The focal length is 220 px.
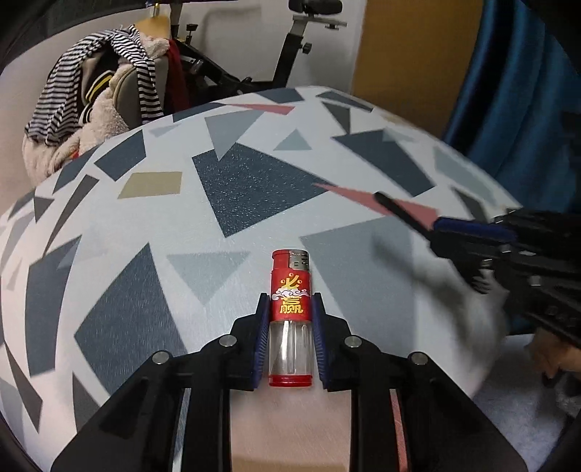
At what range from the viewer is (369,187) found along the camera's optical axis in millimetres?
220

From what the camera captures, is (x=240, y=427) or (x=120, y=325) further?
(x=120, y=325)

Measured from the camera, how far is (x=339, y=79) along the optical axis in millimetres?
883

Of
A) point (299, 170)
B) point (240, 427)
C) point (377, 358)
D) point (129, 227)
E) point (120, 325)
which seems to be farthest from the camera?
point (299, 170)

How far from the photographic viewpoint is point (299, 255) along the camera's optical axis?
14.4cm

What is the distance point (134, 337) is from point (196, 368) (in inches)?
3.99

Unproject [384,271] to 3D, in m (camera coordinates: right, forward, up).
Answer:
(0.073, 0.160, -0.023)

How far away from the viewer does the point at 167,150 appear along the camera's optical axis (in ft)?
0.845

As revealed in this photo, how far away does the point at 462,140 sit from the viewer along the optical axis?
432 mm

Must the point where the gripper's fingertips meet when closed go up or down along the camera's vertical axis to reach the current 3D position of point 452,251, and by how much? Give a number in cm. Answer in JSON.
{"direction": "up", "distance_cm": 2.9}

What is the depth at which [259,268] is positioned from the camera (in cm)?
15.9

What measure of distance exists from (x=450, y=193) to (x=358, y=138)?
0.152 meters

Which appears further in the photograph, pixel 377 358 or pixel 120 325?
pixel 120 325

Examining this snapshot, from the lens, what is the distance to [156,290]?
0.465 feet

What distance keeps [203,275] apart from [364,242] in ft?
0.419

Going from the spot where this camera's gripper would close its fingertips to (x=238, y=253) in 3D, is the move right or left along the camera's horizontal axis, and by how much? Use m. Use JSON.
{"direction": "left", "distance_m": 0.037}

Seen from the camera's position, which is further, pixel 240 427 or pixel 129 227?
pixel 129 227

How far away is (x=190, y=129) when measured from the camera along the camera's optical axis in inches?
11.61

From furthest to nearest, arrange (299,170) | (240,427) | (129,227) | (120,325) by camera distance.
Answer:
(299,170) > (129,227) > (120,325) > (240,427)

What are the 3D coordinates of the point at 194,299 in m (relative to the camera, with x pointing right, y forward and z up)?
(-0.065, 0.141, -0.040)

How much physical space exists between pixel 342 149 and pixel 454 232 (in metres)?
0.194

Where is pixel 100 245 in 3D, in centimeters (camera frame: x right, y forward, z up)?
(-18.4, 16.0, -0.4)

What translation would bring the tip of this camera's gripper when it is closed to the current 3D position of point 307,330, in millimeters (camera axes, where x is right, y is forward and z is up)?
(11, -14, -14)

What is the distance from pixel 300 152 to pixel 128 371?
10.86 inches

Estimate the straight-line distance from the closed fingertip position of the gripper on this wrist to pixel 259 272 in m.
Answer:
0.035

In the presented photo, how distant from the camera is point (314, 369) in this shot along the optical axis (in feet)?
0.386

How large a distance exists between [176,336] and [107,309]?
6.9cm
